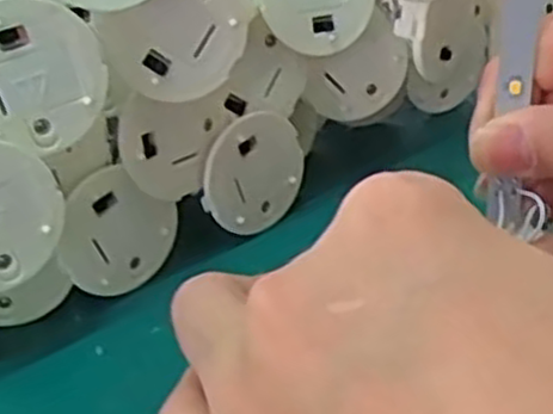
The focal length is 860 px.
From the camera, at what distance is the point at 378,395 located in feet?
0.497

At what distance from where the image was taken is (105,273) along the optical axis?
0.836 feet

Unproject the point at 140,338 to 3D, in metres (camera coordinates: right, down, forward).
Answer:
(-0.038, 0.037, 0.245)

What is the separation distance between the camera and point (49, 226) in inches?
8.97

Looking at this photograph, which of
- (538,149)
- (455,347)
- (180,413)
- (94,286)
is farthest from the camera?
(94,286)

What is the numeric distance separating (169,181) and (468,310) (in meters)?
0.127

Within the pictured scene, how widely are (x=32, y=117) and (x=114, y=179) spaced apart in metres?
0.033

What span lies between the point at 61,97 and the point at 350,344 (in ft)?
0.360

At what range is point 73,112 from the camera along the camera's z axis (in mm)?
226

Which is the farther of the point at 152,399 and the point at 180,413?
the point at 152,399

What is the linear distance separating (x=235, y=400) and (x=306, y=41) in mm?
134

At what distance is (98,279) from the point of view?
254 millimetres

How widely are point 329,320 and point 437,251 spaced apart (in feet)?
0.078

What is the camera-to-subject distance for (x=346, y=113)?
29.5 cm

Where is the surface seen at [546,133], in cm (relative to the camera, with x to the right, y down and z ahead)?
(6.9, -1.9, 21.7)

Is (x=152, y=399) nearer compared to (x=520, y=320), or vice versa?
(x=520, y=320)

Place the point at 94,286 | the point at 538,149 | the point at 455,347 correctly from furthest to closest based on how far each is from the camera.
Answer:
the point at 94,286
the point at 538,149
the point at 455,347

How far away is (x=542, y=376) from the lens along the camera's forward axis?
14.4 cm

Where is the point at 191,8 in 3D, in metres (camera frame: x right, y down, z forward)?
(-0.022, -0.053, 0.235)

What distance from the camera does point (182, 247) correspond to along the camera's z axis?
10.55 inches

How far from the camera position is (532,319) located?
5.93 inches

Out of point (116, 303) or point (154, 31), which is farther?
point (116, 303)
